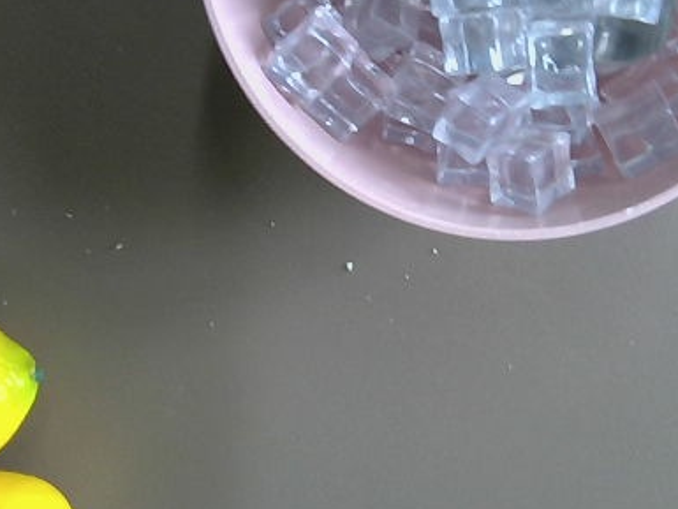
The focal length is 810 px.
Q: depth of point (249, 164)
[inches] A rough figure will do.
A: 14
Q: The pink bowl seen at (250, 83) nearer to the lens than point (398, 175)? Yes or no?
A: Yes.
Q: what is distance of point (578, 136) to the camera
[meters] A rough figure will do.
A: 0.28
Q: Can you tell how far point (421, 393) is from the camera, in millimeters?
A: 366
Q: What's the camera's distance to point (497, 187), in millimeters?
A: 280
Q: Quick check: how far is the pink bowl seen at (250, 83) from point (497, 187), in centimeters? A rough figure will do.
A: 9
